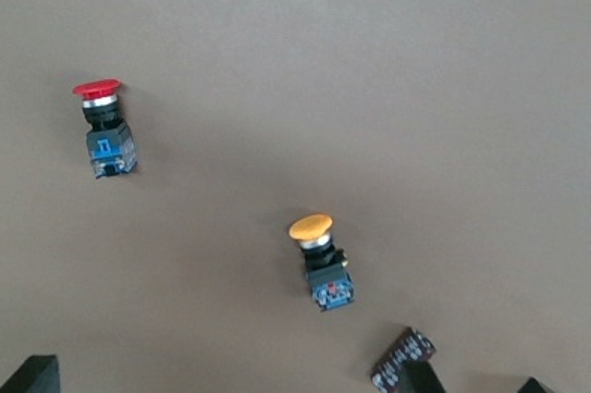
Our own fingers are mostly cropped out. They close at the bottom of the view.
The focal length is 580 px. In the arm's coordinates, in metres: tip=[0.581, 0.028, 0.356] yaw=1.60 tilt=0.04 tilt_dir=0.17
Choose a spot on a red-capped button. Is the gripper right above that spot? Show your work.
Red-capped button: pixel (95, 90)
Where the gripper would land: (254, 168)
Offset right in the picture ~ -0.126 m
Offset up in the picture ~ 0.073 m
Picture right, in the arm's axes = (cos(yaw), sin(yaw)) = (cos(1.60), sin(1.60)) = (-0.029, 1.000)
Picture up, in the arm's axes = (-sin(yaw), cos(yaw)) = (-1.000, -0.029)
Move = offset right * picture right + offset up * picture up = -0.126 * (-0.029, 1.000) + 0.073 * (-1.000, -0.029) = (-0.069, -0.128) m
New position = tip + move = (0.581, 0.028) + (-0.069, -0.128) = (0.512, -0.100) m
Length of the move = sqrt((-0.069)**2 + (-0.128)**2) = 0.145 m
Lined up (within 0.02 m)? 0.145 >= 0.02, so no
